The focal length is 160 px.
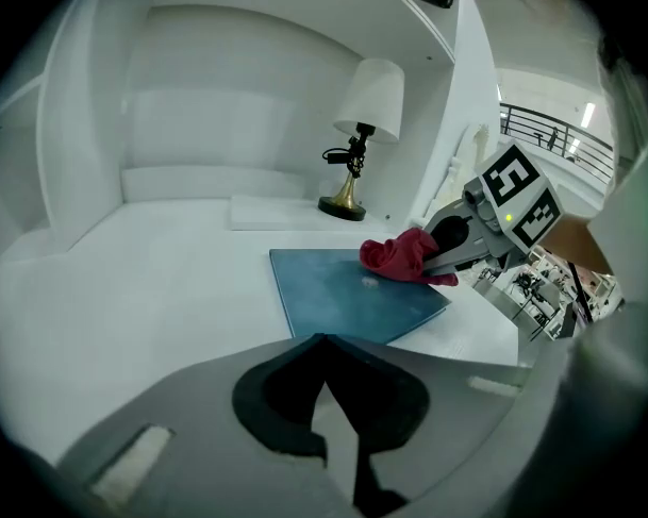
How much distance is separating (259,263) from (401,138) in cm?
48.5

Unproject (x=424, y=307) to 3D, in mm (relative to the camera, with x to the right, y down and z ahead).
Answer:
(119, 58, 170)

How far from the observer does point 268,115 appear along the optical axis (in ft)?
1.006

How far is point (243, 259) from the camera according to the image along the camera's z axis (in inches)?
6.97

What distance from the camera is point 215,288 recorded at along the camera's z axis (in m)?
0.129

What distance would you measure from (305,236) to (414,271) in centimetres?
17.5

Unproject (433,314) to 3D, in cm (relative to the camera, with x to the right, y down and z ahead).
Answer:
(13.0, 6.6, 16.4)

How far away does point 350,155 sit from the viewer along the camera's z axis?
34.4 centimetres

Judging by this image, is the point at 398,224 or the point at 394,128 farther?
the point at 398,224

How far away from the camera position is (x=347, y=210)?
1.229ft

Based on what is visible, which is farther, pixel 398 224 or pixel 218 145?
pixel 398 224

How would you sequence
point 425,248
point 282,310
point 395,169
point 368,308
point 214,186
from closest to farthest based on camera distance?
point 282,310, point 368,308, point 425,248, point 214,186, point 395,169

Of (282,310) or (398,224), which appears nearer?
(282,310)

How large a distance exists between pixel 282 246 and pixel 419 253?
18.4 cm

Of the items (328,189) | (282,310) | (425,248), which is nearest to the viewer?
(282,310)

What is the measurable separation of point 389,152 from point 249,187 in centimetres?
40.6

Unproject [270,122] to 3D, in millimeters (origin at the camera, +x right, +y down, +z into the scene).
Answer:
(-133, -344, 321)

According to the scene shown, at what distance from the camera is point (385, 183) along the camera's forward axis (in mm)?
433

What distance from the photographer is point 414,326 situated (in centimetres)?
14.4

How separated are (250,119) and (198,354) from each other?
1.525 feet

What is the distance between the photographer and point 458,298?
0.726 feet

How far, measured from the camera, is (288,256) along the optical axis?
192 mm

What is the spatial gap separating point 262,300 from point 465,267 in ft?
0.754
